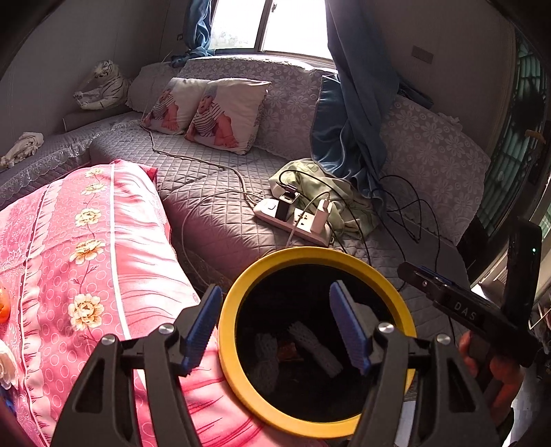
The range from the camera to the point at <120, 284> is 187 millimeters.
From where the picture was taken, the point at <220, 222> is about 493 millimeters away.
Measured from the camera, the closer of the point at <113, 149> and the point at <115, 122> is the point at <113, 149>.
The range from the camera to the point at <325, 306> is 354 millimeters.
